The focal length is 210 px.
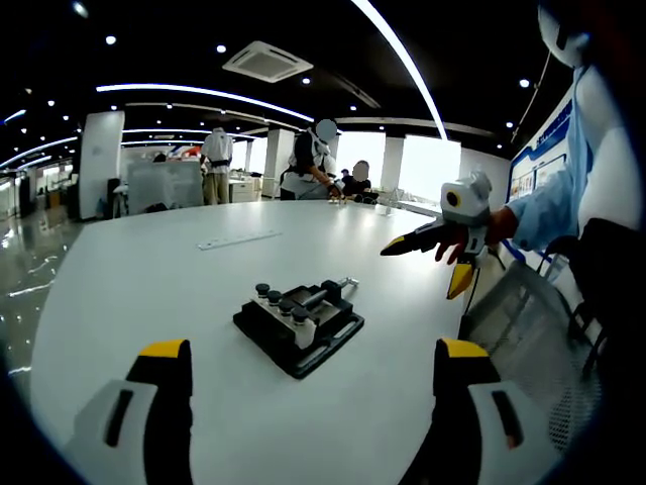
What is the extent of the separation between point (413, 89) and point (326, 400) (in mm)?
4269

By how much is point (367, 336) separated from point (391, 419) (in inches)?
5.35

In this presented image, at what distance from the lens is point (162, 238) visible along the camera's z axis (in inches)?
20.28

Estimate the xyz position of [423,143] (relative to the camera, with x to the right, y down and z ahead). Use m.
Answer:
(2.546, -2.526, 4.311)

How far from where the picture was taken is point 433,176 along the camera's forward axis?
4330 mm

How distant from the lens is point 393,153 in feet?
15.726

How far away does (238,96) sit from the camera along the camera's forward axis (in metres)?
2.985

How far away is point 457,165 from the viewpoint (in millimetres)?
3945

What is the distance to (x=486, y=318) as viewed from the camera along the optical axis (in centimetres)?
27.0

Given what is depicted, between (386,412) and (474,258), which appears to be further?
(474,258)

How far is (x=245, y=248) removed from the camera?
54.6 cm

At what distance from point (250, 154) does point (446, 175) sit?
18.158 ft

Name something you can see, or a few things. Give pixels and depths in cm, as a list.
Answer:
- vise [301, 323]: 22.3 cm

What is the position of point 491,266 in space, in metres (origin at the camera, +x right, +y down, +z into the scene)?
(3.062, 0.339, 2.867)

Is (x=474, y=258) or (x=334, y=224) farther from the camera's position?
(x=334, y=224)

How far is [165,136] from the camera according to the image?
473.5 cm

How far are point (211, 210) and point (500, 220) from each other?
1.060m

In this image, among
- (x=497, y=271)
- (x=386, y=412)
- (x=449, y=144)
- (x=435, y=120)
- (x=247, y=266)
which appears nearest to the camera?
(x=386, y=412)
